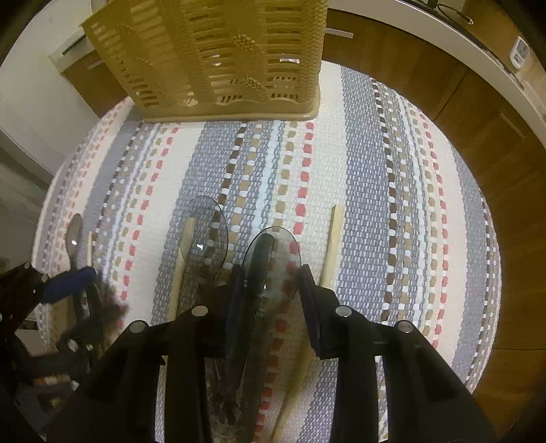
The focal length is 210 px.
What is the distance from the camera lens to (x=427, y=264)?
0.408ft

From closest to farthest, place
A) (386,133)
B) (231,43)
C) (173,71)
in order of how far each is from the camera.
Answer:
(231,43), (173,71), (386,133)

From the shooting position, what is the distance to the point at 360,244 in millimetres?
133

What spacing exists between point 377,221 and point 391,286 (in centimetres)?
4.7

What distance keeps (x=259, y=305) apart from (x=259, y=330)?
0.02 m

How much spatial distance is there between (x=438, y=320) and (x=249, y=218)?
0.17 meters

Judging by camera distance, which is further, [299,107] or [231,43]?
[299,107]

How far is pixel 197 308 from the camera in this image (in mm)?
78

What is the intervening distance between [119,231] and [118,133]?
129mm

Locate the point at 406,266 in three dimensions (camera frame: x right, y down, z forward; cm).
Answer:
(9.6, 3.2, 12.6)

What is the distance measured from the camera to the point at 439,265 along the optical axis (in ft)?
0.40

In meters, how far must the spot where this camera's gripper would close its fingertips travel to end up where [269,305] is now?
0.02

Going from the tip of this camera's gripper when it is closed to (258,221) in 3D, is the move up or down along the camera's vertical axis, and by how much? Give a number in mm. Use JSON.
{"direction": "up", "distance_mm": 37}

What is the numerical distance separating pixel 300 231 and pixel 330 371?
10.0 cm

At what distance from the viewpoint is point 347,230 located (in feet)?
0.45

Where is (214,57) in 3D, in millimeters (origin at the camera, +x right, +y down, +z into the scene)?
(-40, -114, 108)

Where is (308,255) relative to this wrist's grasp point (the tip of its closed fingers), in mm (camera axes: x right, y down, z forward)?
(22, -15, 4)

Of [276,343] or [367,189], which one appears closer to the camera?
[276,343]

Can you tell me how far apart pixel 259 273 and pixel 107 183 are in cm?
17.9

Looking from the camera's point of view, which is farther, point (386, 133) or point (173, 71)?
point (386, 133)

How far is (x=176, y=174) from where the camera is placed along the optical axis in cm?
15.9

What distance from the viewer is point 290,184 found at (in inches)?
5.85

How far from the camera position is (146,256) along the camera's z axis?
0.14 meters

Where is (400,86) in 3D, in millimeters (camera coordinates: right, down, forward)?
(245, -258, 280)

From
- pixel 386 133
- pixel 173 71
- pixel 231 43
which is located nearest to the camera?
pixel 231 43

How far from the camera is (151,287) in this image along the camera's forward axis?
0.437 ft

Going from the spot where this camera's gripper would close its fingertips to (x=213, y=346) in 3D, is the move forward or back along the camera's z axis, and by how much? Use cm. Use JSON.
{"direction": "back", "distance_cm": 6.6}
